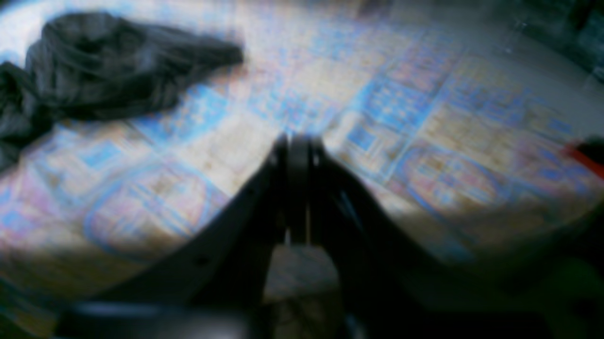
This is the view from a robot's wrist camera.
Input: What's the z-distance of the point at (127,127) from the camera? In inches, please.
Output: approximately 10.6 inches
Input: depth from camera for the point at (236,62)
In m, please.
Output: approximately 0.384 meters
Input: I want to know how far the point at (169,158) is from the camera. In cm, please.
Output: approximately 24.0 centimeters
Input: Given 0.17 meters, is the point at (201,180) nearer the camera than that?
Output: no
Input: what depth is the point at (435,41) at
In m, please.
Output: approximately 0.482 meters
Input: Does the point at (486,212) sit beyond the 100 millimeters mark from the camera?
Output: yes
